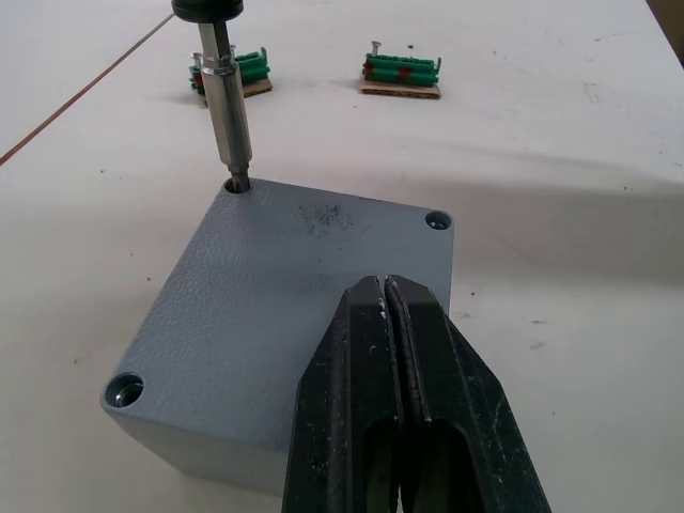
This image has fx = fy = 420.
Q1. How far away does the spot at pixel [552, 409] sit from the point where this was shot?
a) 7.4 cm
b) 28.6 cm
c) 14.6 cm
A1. c

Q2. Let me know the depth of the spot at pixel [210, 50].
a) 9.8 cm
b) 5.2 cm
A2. a

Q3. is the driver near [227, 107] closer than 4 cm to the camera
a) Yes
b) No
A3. b

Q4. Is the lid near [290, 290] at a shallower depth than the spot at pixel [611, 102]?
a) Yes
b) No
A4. a

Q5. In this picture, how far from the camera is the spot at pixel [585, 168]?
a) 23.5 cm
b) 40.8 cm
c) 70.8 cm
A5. a

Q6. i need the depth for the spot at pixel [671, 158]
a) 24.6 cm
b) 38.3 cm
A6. a

